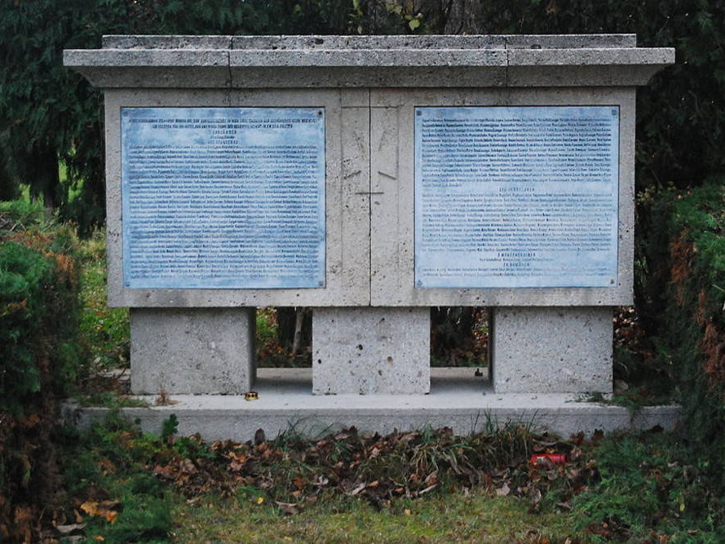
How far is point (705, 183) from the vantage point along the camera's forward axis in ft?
23.0

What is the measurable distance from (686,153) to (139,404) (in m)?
4.49

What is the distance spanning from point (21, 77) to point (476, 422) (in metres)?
5.04

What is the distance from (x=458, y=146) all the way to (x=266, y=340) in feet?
12.0

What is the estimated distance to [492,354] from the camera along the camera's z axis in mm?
6618

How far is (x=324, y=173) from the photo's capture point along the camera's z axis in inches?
253

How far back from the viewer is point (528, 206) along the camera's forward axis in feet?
21.0

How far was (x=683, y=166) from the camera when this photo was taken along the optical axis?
760 cm

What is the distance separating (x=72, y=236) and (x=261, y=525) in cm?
285

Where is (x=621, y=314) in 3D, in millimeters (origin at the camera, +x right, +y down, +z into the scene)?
(2328, 382, 8771)

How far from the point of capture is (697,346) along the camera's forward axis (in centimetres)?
533

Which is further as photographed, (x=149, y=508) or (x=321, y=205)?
(x=321, y=205)

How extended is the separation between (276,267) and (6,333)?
231cm

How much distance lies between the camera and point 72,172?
876 cm

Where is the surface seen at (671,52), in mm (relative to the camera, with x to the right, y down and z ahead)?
(1966, -1395, 6192)

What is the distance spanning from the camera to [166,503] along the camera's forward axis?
514cm

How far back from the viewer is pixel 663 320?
657 cm

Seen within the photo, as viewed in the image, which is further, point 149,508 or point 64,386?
point 64,386

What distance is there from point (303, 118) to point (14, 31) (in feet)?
11.4

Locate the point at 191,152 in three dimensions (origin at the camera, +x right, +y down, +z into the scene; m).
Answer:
(-1.12, -0.78, 6.39)
